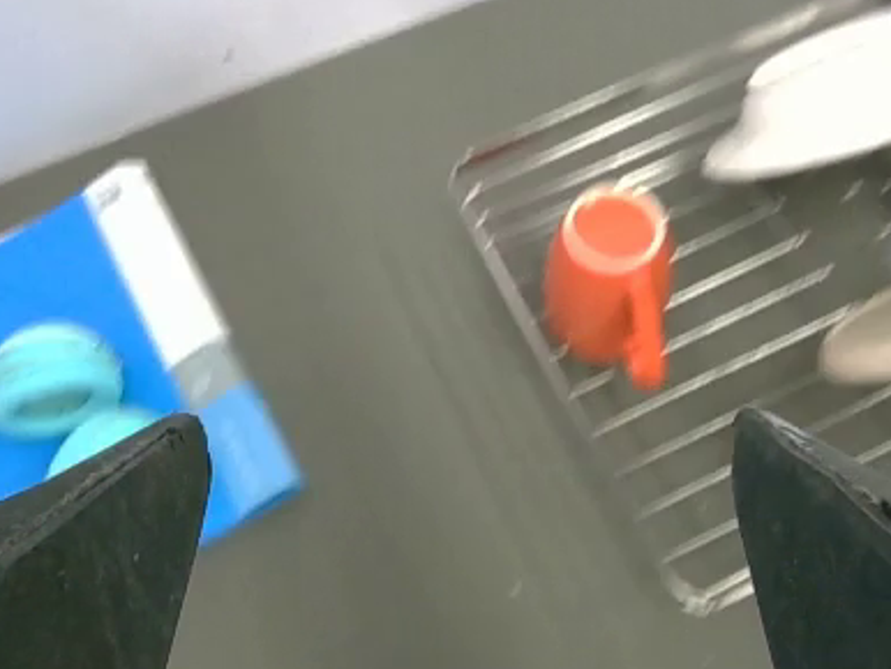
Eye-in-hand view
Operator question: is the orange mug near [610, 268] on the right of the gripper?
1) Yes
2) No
1
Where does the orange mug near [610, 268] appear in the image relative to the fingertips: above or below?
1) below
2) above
2
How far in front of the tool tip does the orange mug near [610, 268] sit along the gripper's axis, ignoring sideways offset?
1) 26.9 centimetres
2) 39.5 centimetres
1
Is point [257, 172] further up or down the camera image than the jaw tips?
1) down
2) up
2
